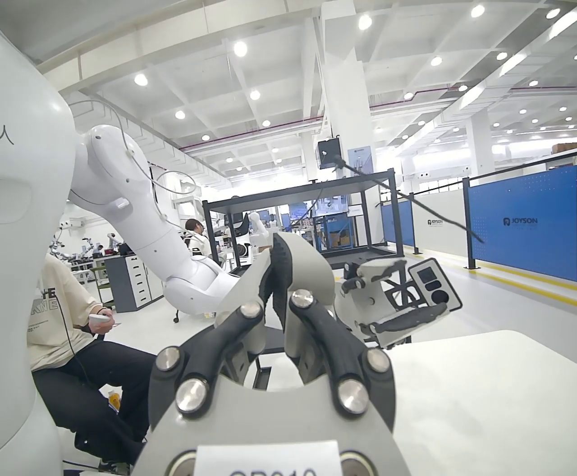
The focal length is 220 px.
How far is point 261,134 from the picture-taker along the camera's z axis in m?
4.397

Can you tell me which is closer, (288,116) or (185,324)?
(185,324)

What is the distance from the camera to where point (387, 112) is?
156.42 inches

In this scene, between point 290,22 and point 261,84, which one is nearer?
point 290,22

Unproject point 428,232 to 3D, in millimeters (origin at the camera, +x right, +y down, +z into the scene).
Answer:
(2077, -69, 3053)

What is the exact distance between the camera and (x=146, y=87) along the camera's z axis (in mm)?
2963

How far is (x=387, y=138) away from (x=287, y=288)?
5.748 meters

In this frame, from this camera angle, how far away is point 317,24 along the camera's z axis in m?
2.505

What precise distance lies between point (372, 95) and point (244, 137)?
253.1 centimetres

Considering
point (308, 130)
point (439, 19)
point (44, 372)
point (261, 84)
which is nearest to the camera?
point (44, 372)

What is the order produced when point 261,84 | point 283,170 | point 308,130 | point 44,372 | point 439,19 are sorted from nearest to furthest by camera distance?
point 44,372 < point 439,19 < point 261,84 < point 308,130 < point 283,170

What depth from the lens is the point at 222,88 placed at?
10.754 feet

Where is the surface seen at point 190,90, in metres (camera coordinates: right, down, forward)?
(-1.409, -2.246, 3.222)

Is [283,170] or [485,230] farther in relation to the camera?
[283,170]

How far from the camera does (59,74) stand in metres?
2.344

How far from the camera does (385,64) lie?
3.101 m

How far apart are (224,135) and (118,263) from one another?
3.110 meters

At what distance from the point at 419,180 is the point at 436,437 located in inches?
206.54

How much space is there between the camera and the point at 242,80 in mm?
3165

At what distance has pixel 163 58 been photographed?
2.469m

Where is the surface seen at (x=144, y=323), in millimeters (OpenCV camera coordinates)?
(-1537, 962, 2431)

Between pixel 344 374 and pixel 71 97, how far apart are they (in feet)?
14.123

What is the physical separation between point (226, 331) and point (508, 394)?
1.674ft
